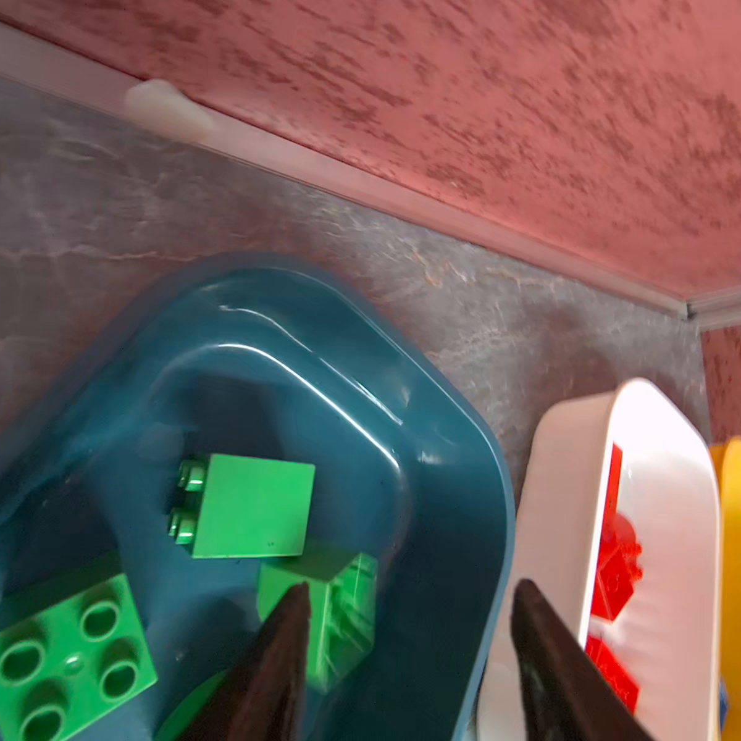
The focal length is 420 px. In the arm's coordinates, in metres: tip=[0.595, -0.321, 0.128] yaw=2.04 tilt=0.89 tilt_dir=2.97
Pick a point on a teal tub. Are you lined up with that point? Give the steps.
Teal tub: at (336, 400)
Spot straight below the gripper: (285, 554)
Error right in the picture ≈ 0.030 m
Error up in the picture ≈ 0.058 m
Picture right, in the arm's axes = (cos(yaw), sin(yaw)) = (cos(2.04), sin(2.04)) = (-0.452, 0.892)
Picture up, in the arm's axes = (-sin(yaw), cos(yaw)) = (-0.892, -0.452)
Move = error right × picture right + error up × picture up = 0.030 × (-0.452, 0.892) + 0.058 × (-0.892, -0.452) = (-0.065, 0.001) m
Target = tip + move = (0.595, -0.321) + (-0.065, 0.001) = (0.530, -0.320) m
Length of the move = √((-0.065)² + 0.001²) = 0.065 m
Lined up (within 0.02 m)? 0.065 ≥ 0.02, so no
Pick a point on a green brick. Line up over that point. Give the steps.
Green brick: at (345, 610)
Spot straight below the gripper: (285, 554)
Error right in the picture ≈ 0.017 m
Error up in the picture ≈ -0.018 m
Picture right, in the arm's axes = (cos(yaw), sin(yaw)) = (cos(2.04), sin(2.04)) = (-0.452, 0.892)
Picture up, in the arm's axes = (-sin(yaw), cos(yaw)) = (-0.892, -0.452)
Move = error right × picture right + error up × picture up = 0.017 × (-0.452, 0.892) + (-0.018) × (-0.892, -0.452) = (0.008, 0.023) m
Target = tip + move = (0.595, -0.321) + (0.008, 0.023) = (0.603, -0.298) m
Length of the move = √(0.008² + 0.023²) = 0.024 m
Lined up to begin with (within 0.02 m)? 0.024 ≥ 0.02, so no
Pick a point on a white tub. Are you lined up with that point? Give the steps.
White tub: at (663, 488)
Spot straight below the gripper: (285, 554)
Error right in the picture ≈ 0.315 m
Error up in the picture ≈ 0.009 m
Picture right, in the arm's axes = (cos(yaw), sin(yaw)) = (cos(2.04), sin(2.04)) = (-0.452, 0.892)
Picture up, in the arm's axes = (-sin(yaw), cos(yaw)) = (-0.892, -0.452)
Move = error right × picture right + error up × picture up = 0.315 × (-0.452, 0.892) + 0.009 × (-0.892, -0.452) = (-0.150, 0.277) m
Target = tip + move = (0.595, -0.321) + (-0.150, 0.277) = (0.445, -0.044) m
Length of the move = √((-0.150)² + 0.277²) = 0.315 m
Lined up (within 0.02 m)? 0.315 ≥ 0.02, so no
